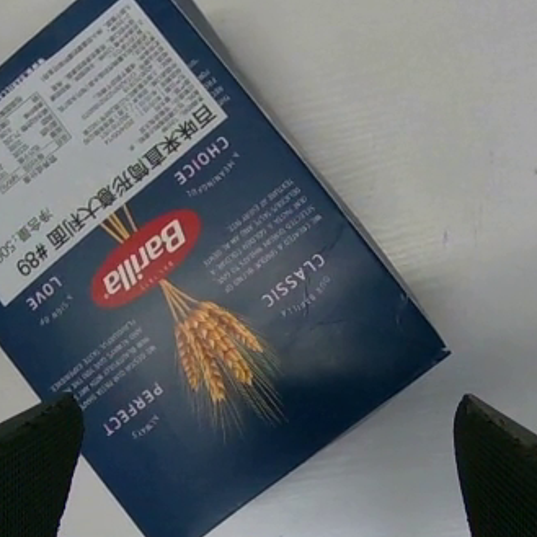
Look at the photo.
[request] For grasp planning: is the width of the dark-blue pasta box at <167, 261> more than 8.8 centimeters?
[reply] yes
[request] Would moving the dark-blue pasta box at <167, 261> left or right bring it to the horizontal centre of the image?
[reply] right
